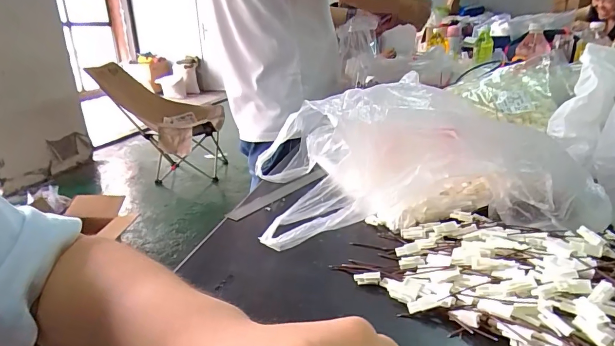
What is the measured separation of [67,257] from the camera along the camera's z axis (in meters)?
0.28

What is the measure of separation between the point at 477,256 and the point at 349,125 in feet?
0.57

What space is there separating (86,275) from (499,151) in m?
0.39

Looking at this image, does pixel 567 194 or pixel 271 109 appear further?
pixel 271 109

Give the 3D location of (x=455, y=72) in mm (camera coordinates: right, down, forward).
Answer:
(392, -267, 1041)

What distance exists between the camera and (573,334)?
0.926 ft

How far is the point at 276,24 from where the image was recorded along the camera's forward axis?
38.18 inches

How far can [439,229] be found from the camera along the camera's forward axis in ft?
1.45

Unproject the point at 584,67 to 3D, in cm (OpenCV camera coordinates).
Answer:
(39.0, -14.8, 55.2)

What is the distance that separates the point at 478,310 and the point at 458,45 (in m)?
2.11

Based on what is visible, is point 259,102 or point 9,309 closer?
point 9,309

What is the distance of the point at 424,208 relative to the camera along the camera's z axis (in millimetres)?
492

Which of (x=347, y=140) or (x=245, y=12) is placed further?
(x=245, y=12)

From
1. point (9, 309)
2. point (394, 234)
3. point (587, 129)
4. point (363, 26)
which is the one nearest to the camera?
point (9, 309)

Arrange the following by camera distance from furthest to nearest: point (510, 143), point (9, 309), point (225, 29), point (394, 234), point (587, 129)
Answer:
point (225, 29) > point (587, 129) > point (394, 234) > point (510, 143) > point (9, 309)

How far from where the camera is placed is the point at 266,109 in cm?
98.9

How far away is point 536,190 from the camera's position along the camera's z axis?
430 millimetres

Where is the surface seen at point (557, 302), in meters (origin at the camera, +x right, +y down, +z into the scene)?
(0.198, 0.102, 0.309)

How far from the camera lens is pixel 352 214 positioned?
442 mm

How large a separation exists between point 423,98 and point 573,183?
0.19 metres

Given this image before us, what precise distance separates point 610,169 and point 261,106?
2.391 ft

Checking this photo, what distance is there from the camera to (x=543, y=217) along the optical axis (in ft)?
1.46
